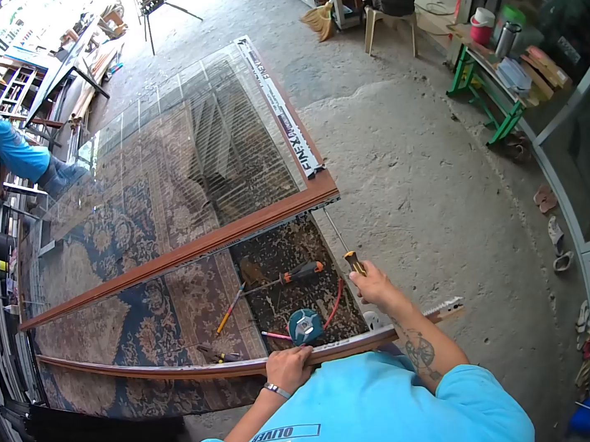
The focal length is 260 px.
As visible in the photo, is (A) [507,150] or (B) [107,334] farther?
(A) [507,150]

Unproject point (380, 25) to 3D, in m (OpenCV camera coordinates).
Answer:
(0.845, -1.825, 1.784)

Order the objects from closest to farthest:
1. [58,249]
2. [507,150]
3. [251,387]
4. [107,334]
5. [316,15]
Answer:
[251,387] → [107,334] → [58,249] → [507,150] → [316,15]

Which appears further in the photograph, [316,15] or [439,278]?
[316,15]

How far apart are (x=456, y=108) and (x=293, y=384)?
5.999ft

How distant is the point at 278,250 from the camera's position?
65.2cm

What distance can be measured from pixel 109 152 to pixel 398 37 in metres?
2.341

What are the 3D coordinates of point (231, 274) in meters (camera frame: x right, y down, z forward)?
(-0.167, 0.141, 0.650)

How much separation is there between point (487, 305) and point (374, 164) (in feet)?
3.635

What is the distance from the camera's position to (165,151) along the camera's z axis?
2.603ft

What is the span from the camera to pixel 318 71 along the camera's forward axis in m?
1.712

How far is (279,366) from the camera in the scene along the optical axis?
17.06 inches

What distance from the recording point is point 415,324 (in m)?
0.383

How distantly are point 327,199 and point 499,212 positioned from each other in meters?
1.340

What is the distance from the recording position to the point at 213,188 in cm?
70.4

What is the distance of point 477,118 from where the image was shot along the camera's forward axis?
132.4 cm

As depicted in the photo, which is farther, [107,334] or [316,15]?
[316,15]

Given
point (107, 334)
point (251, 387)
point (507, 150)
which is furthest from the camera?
point (507, 150)

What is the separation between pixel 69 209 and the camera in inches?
34.39

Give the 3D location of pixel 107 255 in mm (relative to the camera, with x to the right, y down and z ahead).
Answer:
(-682, 135, 748)

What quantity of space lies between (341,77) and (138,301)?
1859mm

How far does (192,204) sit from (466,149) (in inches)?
61.99

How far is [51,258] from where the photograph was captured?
804 mm
